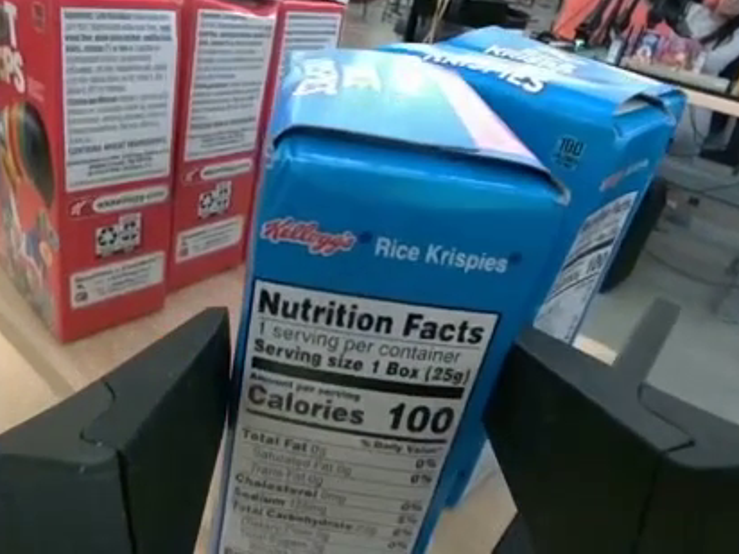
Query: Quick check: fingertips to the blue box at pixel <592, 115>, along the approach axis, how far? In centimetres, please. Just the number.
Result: 3.9
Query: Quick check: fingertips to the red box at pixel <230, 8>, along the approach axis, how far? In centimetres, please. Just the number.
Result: 12.7
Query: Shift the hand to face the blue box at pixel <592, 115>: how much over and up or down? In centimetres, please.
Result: right 5.6 and up 3.5
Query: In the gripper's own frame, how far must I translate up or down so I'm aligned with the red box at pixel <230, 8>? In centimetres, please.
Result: up 5.9
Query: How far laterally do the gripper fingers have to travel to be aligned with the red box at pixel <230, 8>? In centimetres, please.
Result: left 3.6
